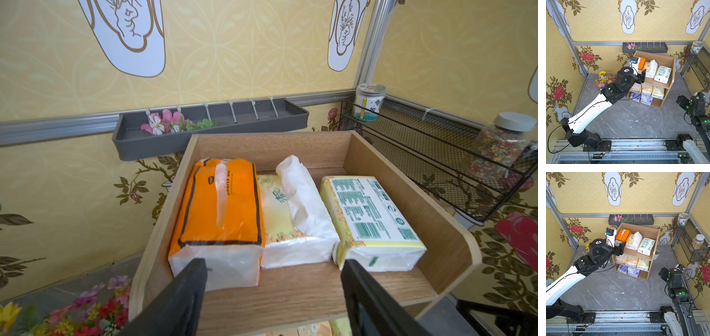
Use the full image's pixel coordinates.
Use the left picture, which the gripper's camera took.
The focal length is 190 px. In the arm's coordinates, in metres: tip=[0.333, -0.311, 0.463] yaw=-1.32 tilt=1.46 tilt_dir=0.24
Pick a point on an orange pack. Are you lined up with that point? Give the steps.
Orange pack: at (221, 204)
Spot straight below the gripper: (265, 322)
Offset right in the image ≈ -0.051 m
Offset up in the image ≈ 0.101 m
Image right, in the arm's axes = (cos(yaw), sin(yaw)) = (cos(-1.32), sin(-1.32)) = (0.248, -0.969)
Image up, in the arm's axes = (-sin(yaw), cos(yaw)) = (0.969, 0.248)
Move = offset right * image right + offset up * image up = -0.051 * (0.248, -0.969) + 0.101 * (0.969, 0.248) = (0.085, 0.074) m
Goal = tip + move = (0.333, -0.311) + (0.085, 0.074) = (0.418, -0.237) m
Length of the move = sqrt(0.085^2 + 0.074^2) = 0.113 m
Lined up (within 0.02 m)? 0.113 >= 0.02, so no
